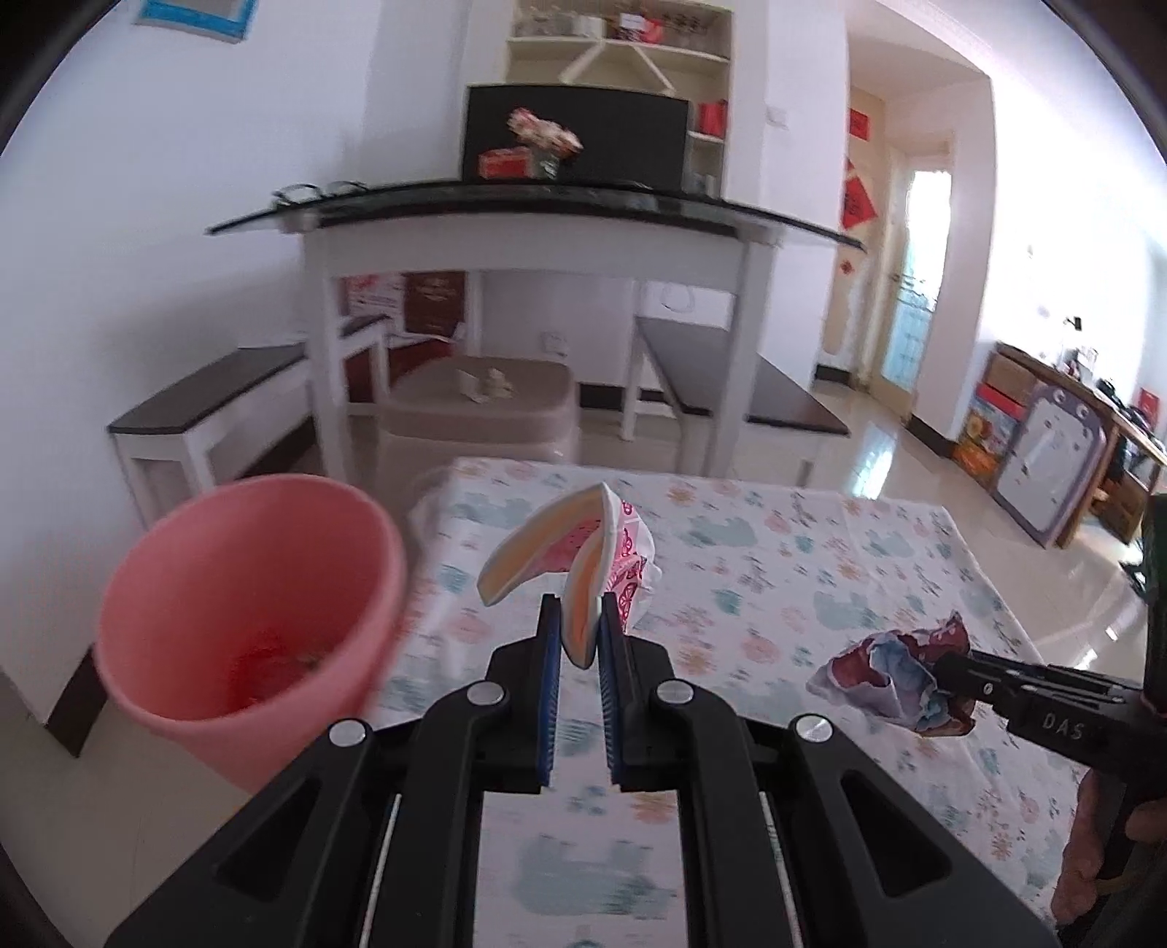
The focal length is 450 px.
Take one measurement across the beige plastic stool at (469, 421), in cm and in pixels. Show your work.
Physical size ≈ 29.8 cm
Edge pixels: (379, 451), (576, 388)
Size in the image = √((576 - 379)² + (451 - 388)²) = 207 px
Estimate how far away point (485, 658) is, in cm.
23.2
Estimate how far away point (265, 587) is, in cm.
30.0
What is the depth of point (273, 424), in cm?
119.9
